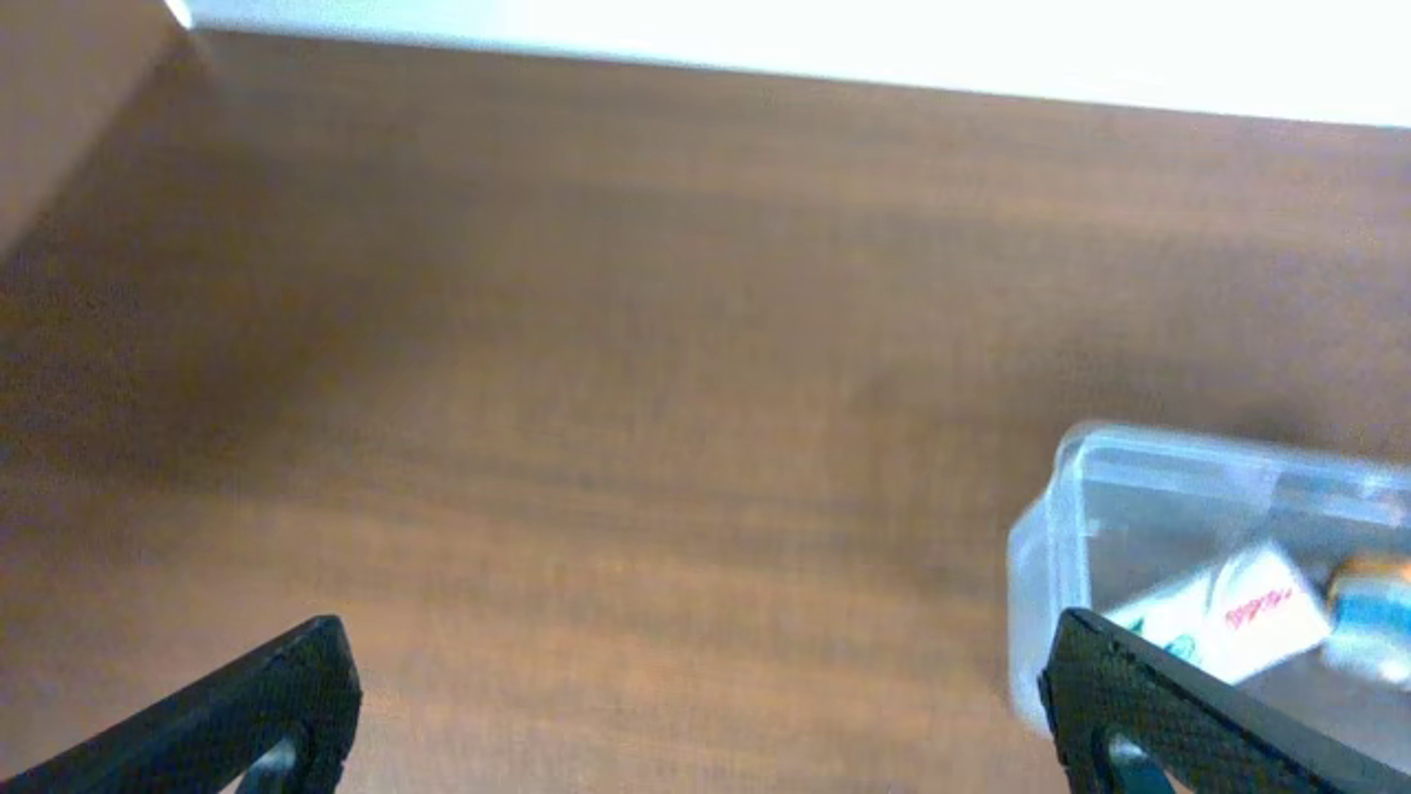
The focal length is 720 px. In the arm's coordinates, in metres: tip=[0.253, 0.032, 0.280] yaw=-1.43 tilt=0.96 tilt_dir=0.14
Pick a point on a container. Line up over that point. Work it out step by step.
Container: at (1162, 497)
Going straight down, the gripper lands at: (705, 755)
Error right in the image ≈ 0.227 m
Error up in the image ≈ 0.113 m
Image right, in the arm's axes = (cos(yaw), sin(yaw)) = (cos(-1.43), sin(-1.43)) = (0.140, -0.990)
Image up, in the arm's axes = (-sin(yaw), cos(yaw)) = (0.990, 0.140)
Move = error right * image right + error up * image up = 0.227 * (0.140, -0.990) + 0.113 * (0.990, 0.140) = (0.144, -0.209) m
New position = tip + move = (0.253, 0.032) + (0.144, -0.209) = (0.397, -0.177) m
Distance to move = sqrt(0.144^2 + (-0.209)^2) = 0.254 m
Already lined up (within 0.02 m)? 0.254 >= 0.02, so no
